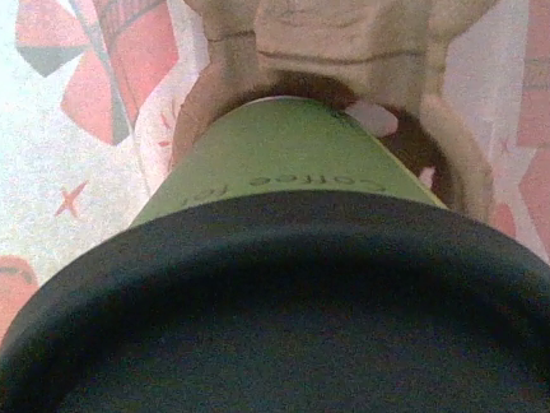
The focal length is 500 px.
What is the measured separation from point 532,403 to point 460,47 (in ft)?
0.47

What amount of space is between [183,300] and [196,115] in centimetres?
11.1

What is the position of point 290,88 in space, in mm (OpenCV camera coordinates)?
(5, -36, 156)

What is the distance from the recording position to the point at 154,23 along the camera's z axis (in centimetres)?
16.0

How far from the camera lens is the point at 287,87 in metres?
0.16

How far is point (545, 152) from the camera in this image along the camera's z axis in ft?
0.61

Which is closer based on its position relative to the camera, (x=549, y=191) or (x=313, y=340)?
(x=313, y=340)

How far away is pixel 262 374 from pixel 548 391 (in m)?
0.04

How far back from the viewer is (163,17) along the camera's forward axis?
0.16 m

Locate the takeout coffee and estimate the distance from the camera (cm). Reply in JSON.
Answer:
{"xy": [280, 167], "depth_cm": 8.7}

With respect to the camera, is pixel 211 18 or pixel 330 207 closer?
pixel 330 207

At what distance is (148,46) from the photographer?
16.3cm

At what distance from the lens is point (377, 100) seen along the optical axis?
0.16m

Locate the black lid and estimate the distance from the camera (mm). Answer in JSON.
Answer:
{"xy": [293, 340], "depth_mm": 54}

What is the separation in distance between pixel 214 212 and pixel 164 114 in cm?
11.5

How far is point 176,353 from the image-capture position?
0.187 ft

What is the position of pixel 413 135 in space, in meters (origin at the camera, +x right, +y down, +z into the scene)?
(0.045, -0.023, 0.162)

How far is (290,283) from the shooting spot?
6.0 cm
